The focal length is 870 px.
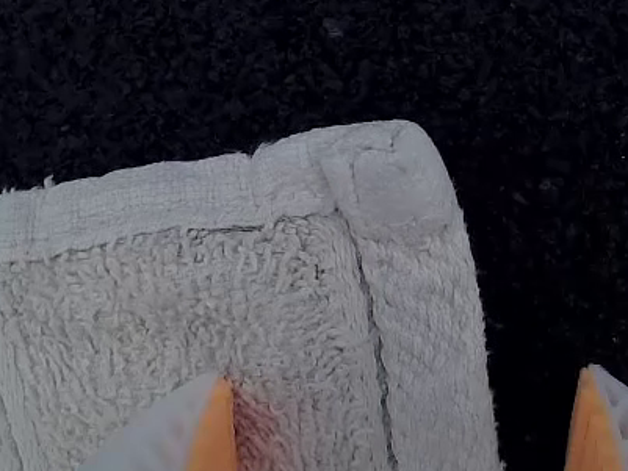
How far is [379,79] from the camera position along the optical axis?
107 mm

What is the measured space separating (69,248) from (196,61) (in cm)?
3.1

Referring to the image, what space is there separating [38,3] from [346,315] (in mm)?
61

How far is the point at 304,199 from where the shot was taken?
109mm

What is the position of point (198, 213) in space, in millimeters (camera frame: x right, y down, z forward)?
(-15, -3, 112)

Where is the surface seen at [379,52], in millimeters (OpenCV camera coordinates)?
(8, -23, 107)

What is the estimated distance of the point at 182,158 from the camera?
112 millimetres

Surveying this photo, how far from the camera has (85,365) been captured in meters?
0.117

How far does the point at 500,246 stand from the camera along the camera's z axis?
10.8 centimetres

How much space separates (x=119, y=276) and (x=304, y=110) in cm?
3.3

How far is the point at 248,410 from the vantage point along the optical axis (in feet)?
0.374

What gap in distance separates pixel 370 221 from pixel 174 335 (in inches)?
1.20

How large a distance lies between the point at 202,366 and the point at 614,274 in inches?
2.18

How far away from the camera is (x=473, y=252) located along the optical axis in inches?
4.25

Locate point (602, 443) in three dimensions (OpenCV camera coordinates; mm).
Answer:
(41, 30, 116)

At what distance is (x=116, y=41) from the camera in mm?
111

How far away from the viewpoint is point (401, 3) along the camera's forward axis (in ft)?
0.348
